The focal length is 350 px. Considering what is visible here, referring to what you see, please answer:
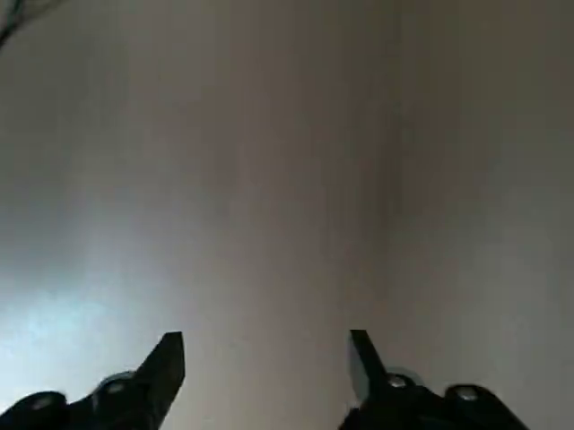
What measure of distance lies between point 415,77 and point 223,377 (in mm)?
285

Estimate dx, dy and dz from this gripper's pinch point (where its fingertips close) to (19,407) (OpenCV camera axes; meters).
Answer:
(-0.064, -0.003, -0.062)

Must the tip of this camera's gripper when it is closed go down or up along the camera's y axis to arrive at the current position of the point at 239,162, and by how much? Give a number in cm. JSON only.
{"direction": "up", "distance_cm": 9.7}

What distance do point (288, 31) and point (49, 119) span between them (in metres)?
0.204

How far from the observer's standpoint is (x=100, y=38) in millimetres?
271

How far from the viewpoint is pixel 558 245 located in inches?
10.38

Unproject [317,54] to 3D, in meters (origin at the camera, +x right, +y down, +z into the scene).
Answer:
(0.022, -0.123, 0.262)

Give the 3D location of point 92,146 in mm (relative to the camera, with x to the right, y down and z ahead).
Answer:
(-158, -57, 279)

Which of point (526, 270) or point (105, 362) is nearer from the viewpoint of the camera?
point (526, 270)

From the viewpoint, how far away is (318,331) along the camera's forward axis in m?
0.282

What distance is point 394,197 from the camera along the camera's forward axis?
0.268 meters

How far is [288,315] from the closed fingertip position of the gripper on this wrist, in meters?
0.130

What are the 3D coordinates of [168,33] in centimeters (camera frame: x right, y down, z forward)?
(-9.3, -14.2, 26.7)

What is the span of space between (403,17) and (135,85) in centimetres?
21.1

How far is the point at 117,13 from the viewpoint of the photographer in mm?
268

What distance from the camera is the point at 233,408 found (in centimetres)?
29.3

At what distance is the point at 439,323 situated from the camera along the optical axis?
27.5 centimetres

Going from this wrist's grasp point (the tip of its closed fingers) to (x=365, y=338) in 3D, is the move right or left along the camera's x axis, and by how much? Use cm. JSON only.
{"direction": "right", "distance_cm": 3.8}

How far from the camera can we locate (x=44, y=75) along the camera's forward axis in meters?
0.277

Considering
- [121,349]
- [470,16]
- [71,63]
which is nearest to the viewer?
[470,16]

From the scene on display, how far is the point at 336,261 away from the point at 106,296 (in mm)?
195

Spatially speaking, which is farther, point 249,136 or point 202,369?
point 202,369

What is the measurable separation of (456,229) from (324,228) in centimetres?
10.2

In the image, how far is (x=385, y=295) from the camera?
0.276 metres

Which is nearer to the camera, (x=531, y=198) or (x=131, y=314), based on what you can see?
(x=531, y=198)

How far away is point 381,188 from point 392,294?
0.085 m

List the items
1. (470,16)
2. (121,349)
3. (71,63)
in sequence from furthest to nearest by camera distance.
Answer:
(121,349) → (71,63) → (470,16)
